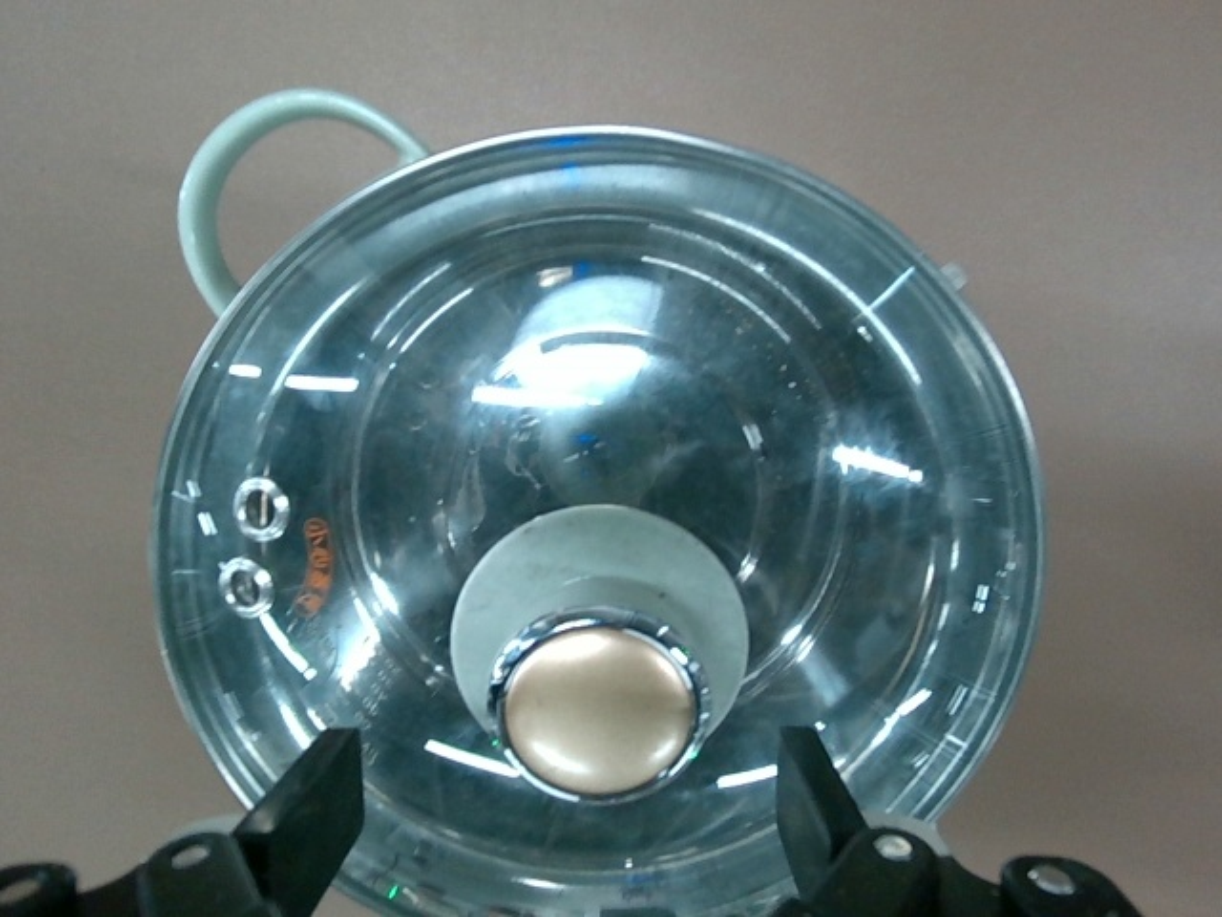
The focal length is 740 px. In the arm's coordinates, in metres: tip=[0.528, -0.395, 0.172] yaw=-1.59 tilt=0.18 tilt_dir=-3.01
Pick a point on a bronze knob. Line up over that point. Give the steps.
Bronze knob: pixel (592, 702)
Where the gripper would land: (570, 746)
Offset right in the image ≈ 0.005 m
Offset up in the image ≈ 0.017 m
Image right, in the arm's axes = (cos(yaw), sin(yaw)) = (cos(-1.59), sin(-1.59)) = (-0.019, -1.000)
Image up, in the arm's axes = (-sin(yaw), cos(yaw)) = (1.000, -0.019)
Move = offset right × image right + offset up × image up = 0.005 × (-0.019, -1.000) + 0.017 × (1.000, -0.019) = (0.017, -0.005) m
Target = tip + move = (0.528, -0.395) + (0.017, -0.005) = (0.545, -0.400) m
Length of the move = √(0.017² + (-0.005)²) = 0.018 m
Lined up to begin with (within 0.02 m)? 0.018 < 0.02, so yes
